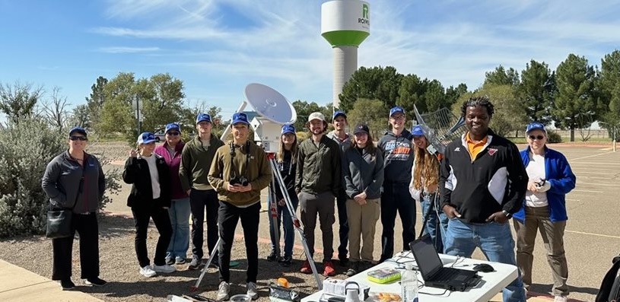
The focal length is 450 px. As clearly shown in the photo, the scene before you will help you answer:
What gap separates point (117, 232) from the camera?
26.9ft

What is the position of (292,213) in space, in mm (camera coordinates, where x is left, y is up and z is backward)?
(214, -763, -5477)

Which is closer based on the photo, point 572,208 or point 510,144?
point 510,144

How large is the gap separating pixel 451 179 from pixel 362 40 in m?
70.1

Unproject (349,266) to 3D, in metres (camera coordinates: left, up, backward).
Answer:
(-0.54, -1.57, -6.08)

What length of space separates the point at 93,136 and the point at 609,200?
12446 millimetres

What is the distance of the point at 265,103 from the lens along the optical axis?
5711mm

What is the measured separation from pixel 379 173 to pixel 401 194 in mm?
425

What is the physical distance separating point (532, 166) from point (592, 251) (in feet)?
9.69

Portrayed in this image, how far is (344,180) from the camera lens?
602cm

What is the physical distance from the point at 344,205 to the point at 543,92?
58.2m

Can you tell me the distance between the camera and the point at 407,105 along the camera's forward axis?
2131 inches

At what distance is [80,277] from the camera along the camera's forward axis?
5.80 meters

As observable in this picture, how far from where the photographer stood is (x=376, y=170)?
5855mm

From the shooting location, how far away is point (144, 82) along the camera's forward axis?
1624 inches

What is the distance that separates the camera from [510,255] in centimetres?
367

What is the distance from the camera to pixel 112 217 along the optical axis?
9.55 m

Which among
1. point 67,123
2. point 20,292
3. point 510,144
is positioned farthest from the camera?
point 67,123

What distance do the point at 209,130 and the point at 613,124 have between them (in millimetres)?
51207

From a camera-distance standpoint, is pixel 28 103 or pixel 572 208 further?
pixel 28 103

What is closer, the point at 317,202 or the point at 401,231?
the point at 317,202

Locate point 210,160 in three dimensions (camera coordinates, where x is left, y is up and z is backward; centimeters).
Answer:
(135, -13, -608)

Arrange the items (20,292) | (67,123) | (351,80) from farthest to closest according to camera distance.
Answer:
(351,80), (67,123), (20,292)
